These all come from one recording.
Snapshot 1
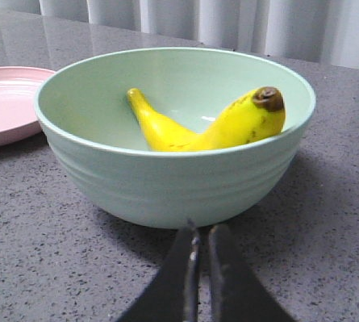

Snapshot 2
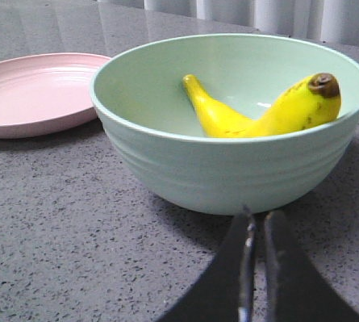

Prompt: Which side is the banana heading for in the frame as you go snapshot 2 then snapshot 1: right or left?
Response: Left.

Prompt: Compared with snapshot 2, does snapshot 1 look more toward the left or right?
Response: Right.

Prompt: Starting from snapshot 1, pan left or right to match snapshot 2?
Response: Left.

